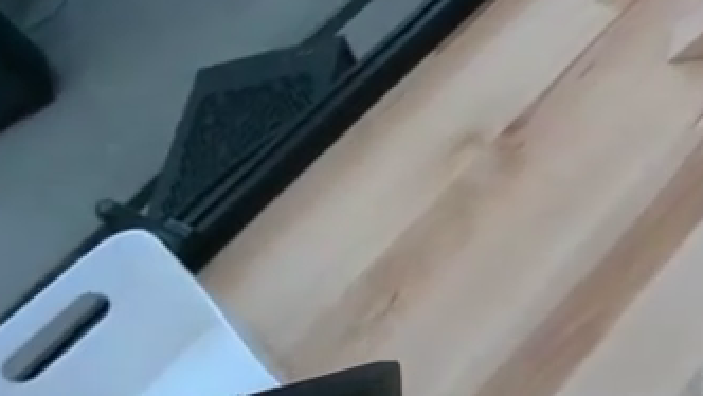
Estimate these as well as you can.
From this vantage point, how far off is the spot at pixel column 248, row 369?
A: 22 inches
B: 15 inches
B
Would you say the spot at pixel column 297, row 257 lies more than 8 inches from where the camera is?
A: Yes
B: No
A
Which one is more distant from the lens: the spot at pixel column 511, row 70 or the spot at pixel column 41, row 193?
A: the spot at pixel column 511, row 70
B: the spot at pixel column 41, row 193
B
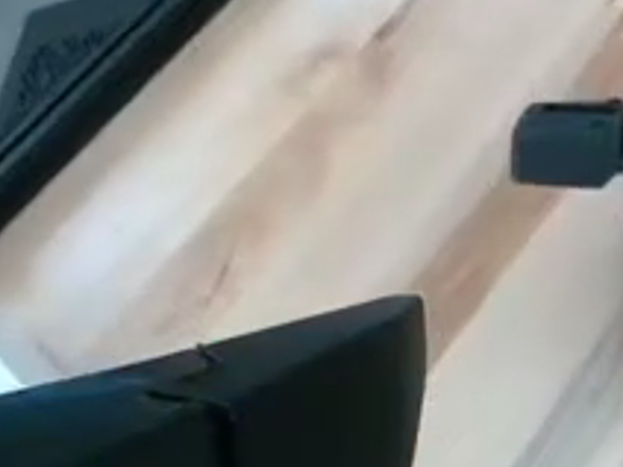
From this vantage point, how far off is the spot at pixel column 263, row 362?
A: 1 inch
B: 2 inches
C: 3 inches
C
Would you say the spot at pixel column 180, row 268 lies more than 7 inches from where the camera is?
A: Yes
B: No
A
Which one is more distant from the lens: the spot at pixel column 27, row 242 or the spot at pixel column 74, row 4?
A: the spot at pixel column 27, row 242
B: the spot at pixel column 74, row 4
B
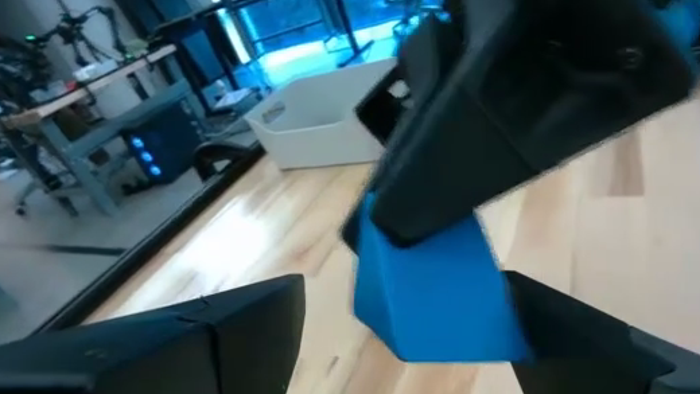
From this vantage point, how far off is the spot at pixel column 210, row 2?
A: 42 inches
B: 174 inches
C: 109 inches
D: 68 inches
B
Would you say the spot at pixel column 500, row 28 lies more than 2 inches from where the camera is?
A: Yes
B: No
A
Which one is more distant from the lens: the spot at pixel column 229, row 16 or the spot at pixel column 679, row 132?
A: the spot at pixel column 679, row 132
B: the spot at pixel column 229, row 16
B
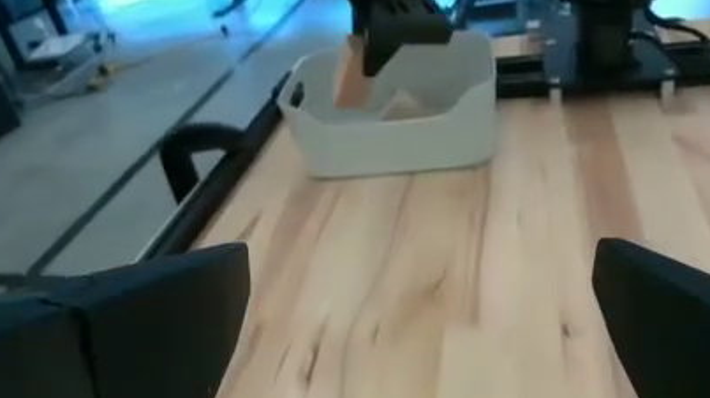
From this vantage point, how far off is the spot at pixel column 120, row 43?
A: 87 inches
B: 286 inches
C: 48 inches
D: 158 inches
D
Would you say the spot at pixel column 9, row 6 lies more than 200 inches from where the camera is?
A: Yes
B: No
B
Which one is more distant from the lens: the spot at pixel column 67, row 122 or the spot at pixel column 538, row 291?
A: the spot at pixel column 538, row 291
B: the spot at pixel column 67, row 122
B
